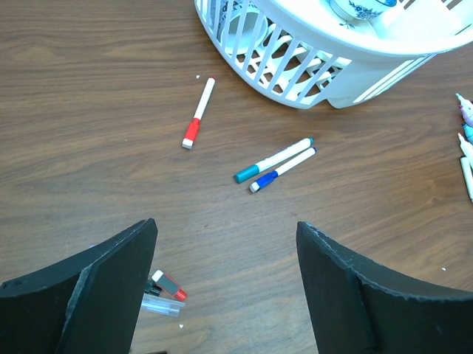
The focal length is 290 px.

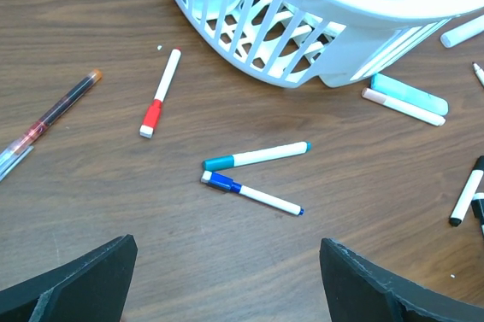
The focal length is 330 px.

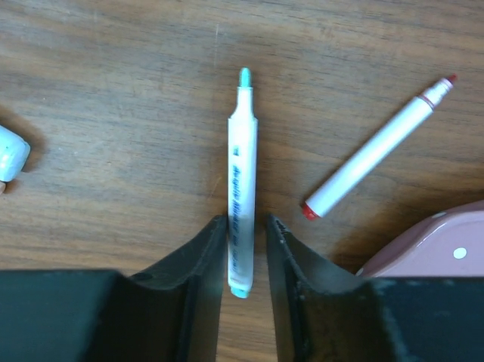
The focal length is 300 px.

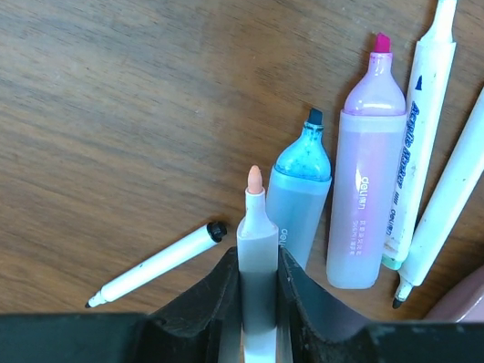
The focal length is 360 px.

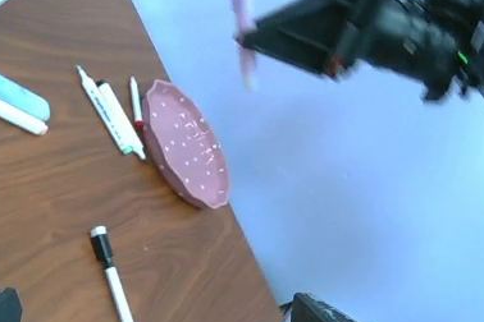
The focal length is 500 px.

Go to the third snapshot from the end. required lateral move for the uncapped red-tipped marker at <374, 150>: right
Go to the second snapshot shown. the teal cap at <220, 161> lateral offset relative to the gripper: left 1.5cm
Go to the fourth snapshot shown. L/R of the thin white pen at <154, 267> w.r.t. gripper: left
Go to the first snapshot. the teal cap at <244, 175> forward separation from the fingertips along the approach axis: 15.7cm
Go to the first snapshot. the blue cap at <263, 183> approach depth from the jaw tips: 15.0cm
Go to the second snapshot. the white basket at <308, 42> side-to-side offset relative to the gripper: right 6.7cm
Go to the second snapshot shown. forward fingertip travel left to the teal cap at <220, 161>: 16.3cm
